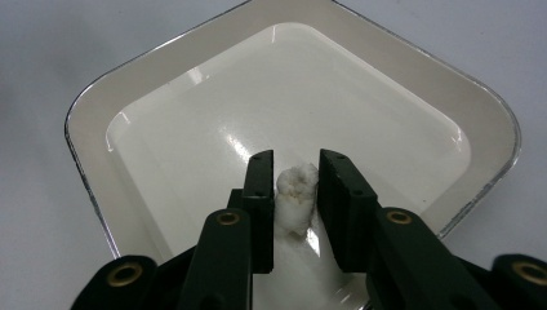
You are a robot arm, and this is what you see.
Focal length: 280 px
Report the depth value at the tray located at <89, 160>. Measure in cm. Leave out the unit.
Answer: 12.1
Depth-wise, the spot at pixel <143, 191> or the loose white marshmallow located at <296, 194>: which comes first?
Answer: loose white marshmallow located at <296, 194>
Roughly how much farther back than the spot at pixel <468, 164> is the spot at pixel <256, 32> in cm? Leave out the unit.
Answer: 5.9
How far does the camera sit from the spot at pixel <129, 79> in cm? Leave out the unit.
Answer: 14.5
